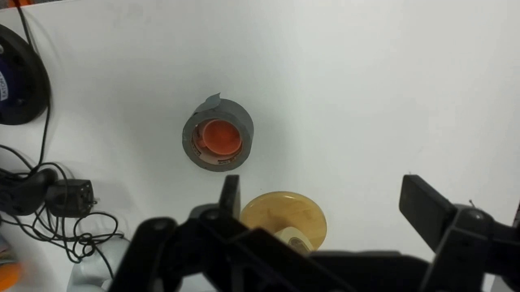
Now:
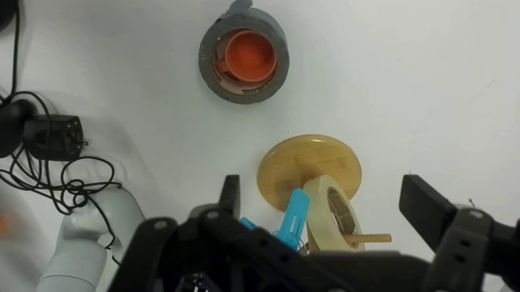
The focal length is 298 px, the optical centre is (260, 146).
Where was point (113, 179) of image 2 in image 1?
[117, 231]
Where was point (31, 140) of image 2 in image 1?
[52, 201]
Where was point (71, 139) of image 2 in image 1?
[83, 199]
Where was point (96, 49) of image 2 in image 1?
[106, 130]
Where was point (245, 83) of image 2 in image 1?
[219, 155]
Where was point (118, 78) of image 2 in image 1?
[123, 150]
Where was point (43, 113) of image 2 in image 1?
[62, 178]
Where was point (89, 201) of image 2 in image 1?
[96, 251]
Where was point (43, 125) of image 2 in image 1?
[62, 189]
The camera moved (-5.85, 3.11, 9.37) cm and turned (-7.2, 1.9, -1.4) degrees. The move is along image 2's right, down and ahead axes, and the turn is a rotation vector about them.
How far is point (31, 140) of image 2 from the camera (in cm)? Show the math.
In image 1: (52, 201)
Lens distortion: small
With the camera's turn undone = (52, 201) rotated by (7.2, -1.9, 1.4) degrees = (39, 159)
Shift in y = 159 - 140 = 19 px
Pixels from centre = 159 - 146 = 13 px
Depth = (focal length * move down - pixels from centre * move ahead) / shift = (298 * 3.11 - 13 * 9.37) / 19 = (926.78 - 121.81) / 19 = 804.97 / 19 = 42.4 cm
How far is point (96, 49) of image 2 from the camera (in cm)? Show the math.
In image 1: (106, 130)
Lens distortion: small
With the camera's turn undone = (106, 130) rotated by (7.2, -1.9, 1.4) degrees = (92, 87)
Shift in y = 87 - 49 = 38 px
Pixels from centre = 87 - 146 = -59 px
Depth = (focal length * move down - pixels from centre * move ahead) / shift = (298 * 3.11 - (-59) * 9.37) / 38 = (926.78 - (-552.83)) / 38 = 1479.61 / 38 = 38.9 cm
